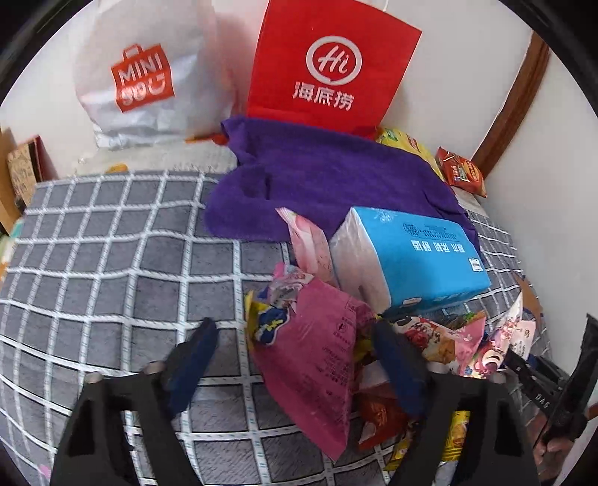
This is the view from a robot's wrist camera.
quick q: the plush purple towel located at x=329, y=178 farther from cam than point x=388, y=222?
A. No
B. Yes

B.

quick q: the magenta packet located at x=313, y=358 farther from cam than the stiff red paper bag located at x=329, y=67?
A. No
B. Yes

A.

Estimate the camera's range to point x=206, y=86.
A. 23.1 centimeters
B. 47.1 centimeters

A.

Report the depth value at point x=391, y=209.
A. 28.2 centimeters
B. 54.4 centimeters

A.

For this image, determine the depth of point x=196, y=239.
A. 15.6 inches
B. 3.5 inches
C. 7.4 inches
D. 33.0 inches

C.

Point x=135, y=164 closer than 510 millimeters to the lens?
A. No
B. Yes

B.

